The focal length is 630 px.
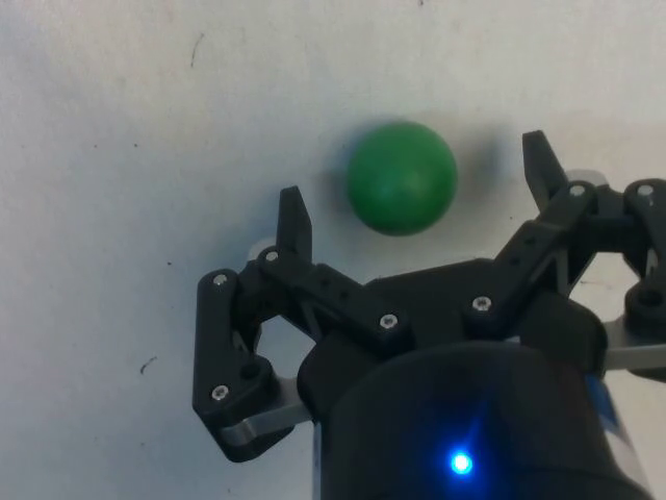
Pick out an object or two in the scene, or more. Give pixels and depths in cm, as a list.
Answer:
- small green ball (401, 178): 21.9 cm

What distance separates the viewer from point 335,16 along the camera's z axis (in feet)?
0.725

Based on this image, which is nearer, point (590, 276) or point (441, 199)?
point (441, 199)

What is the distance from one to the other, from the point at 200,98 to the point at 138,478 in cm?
25.8

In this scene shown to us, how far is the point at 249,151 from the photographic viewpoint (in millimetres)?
251

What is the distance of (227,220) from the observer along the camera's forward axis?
10.70 inches

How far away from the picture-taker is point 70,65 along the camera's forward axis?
0.740ft

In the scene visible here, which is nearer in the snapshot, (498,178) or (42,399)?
(498,178)

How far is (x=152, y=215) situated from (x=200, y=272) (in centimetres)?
3.6

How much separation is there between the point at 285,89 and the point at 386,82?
3.8 centimetres

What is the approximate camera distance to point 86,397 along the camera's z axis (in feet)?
1.115

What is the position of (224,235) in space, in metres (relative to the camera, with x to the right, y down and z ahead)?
(-0.049, -0.011, 0.277)

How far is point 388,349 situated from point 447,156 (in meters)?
0.111

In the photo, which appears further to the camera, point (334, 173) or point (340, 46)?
point (334, 173)

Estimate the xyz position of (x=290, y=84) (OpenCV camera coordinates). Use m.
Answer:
(-0.016, -0.065, 0.235)

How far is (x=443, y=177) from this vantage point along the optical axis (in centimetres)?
22.3

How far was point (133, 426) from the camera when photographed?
0.358 m

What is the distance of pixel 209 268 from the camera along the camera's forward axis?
0.945ft
